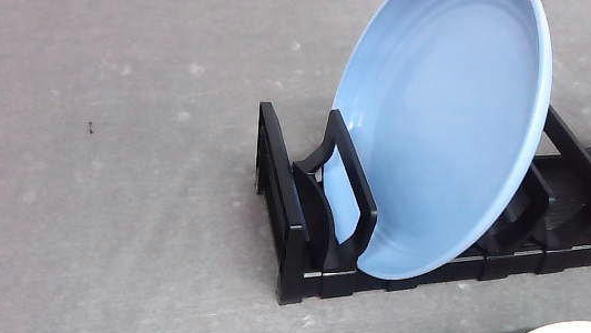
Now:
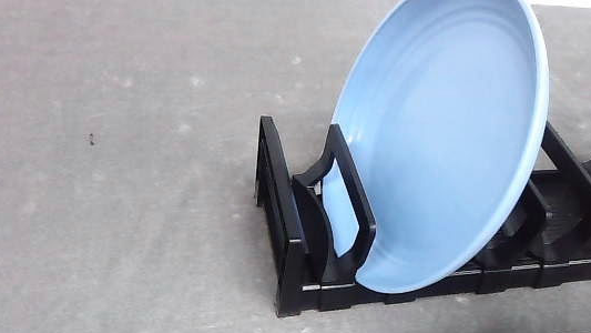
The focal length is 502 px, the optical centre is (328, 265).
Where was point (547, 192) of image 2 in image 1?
[549, 177]
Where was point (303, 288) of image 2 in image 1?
[304, 275]
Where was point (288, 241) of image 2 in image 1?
[289, 228]
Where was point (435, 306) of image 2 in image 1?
[437, 293]
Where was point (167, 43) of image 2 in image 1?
[166, 30]
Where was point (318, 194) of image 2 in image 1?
[319, 181]
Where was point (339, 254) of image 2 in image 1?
[341, 241]
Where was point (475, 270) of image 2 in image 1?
[476, 256]
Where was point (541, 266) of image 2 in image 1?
[544, 252]
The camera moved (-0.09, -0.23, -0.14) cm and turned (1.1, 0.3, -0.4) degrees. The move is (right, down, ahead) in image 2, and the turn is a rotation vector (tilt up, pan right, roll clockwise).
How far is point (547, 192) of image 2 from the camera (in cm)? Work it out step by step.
Same point in image 1: (549, 177)
Lens distortion: small
Corrected for the turn = (549, 177) rotated by (-1.1, -0.3, 0.4) degrees = (546, 189)
Shift in y = 189 - 192 = -3 px, too small to triangulate
Depth by eye ≈ 43.5 cm
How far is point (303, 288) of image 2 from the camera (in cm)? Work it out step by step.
Same point in image 1: (304, 275)
Lens distortion: small
Corrected for the turn = (304, 275) rotated by (-1.1, -0.3, 0.4) degrees = (301, 284)
Shift in y = 284 - 288 = -4 px, too small to triangulate
Depth by eye ≈ 34.4 cm
